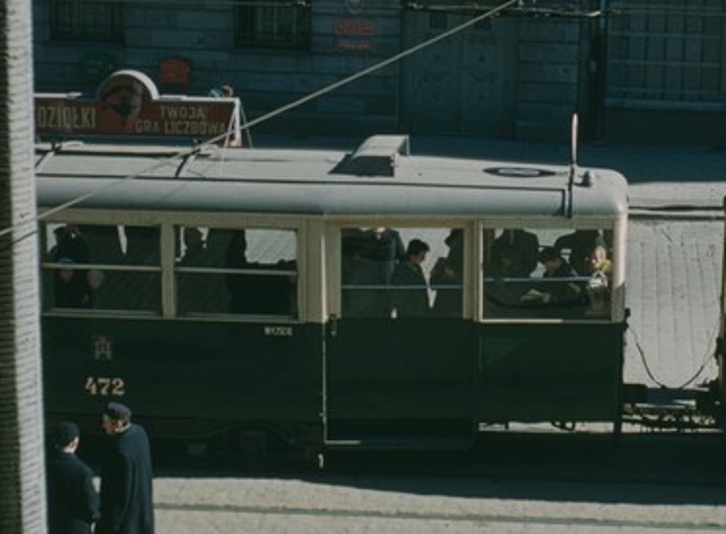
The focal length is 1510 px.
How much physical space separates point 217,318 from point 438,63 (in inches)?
511

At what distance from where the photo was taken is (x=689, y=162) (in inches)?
885

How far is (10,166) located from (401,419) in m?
6.06

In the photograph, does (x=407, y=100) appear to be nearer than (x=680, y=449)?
No

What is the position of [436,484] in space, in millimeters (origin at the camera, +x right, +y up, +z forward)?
(563, -1636, 11527)

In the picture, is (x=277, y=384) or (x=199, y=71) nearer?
(x=277, y=384)

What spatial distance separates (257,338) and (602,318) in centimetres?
262

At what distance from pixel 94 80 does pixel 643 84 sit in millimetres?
8504

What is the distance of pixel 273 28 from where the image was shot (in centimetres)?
2264

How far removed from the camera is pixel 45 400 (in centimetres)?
1150

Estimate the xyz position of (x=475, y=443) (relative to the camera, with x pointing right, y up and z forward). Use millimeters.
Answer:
(915, -1418, 12270)

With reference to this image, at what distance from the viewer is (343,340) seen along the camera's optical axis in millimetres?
11467

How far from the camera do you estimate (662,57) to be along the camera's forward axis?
2350 cm

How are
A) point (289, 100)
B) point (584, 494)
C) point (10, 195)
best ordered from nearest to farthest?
point (10, 195) < point (584, 494) < point (289, 100)

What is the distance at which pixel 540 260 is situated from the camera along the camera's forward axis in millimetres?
11507

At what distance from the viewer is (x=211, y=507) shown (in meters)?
11.0

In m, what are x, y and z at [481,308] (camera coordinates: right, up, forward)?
(0.90, -0.32, 11.49)

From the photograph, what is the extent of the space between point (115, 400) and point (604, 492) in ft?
12.2

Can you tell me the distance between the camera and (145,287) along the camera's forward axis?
37.4 feet

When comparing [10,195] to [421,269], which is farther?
[421,269]

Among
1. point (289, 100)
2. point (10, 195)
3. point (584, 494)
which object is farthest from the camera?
point (289, 100)

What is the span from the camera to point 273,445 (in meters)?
11.8

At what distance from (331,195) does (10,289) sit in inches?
208
